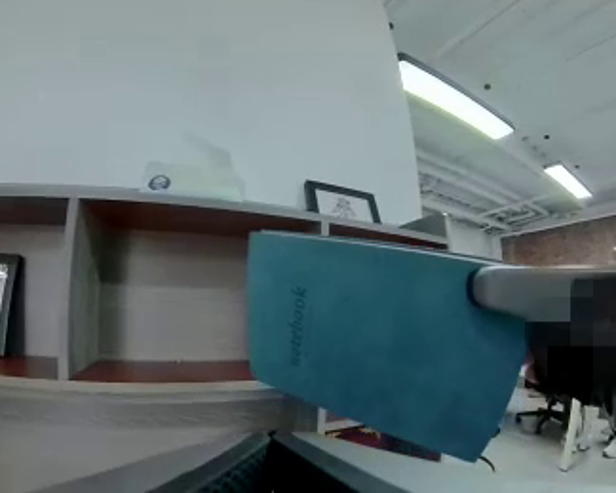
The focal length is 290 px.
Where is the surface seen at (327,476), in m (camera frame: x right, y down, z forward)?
(0.008, 0.065, 0.067)

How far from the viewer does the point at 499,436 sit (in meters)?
2.06

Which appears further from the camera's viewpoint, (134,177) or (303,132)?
(303,132)

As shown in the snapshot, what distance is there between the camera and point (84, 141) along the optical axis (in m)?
0.38

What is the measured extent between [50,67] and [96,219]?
0.36 meters

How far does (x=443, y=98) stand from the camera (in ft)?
5.61

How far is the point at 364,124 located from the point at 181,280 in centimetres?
51.8

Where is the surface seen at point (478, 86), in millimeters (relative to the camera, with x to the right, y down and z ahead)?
(1384, -1302, 2101)

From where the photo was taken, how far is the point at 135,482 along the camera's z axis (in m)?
0.05

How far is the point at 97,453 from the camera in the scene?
0.29 metres

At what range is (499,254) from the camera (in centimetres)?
488.4

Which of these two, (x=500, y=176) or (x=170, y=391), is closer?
(x=170, y=391)

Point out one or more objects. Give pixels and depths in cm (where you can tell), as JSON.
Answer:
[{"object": "shelf", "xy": [90, 200], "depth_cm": 27.2}, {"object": "book", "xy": [383, 347]}]

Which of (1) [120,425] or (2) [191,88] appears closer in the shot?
(1) [120,425]

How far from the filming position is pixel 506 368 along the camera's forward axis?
14.6 cm

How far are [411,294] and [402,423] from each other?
8.0 cm

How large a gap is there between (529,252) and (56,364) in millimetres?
5750

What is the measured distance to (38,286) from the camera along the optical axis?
315 millimetres
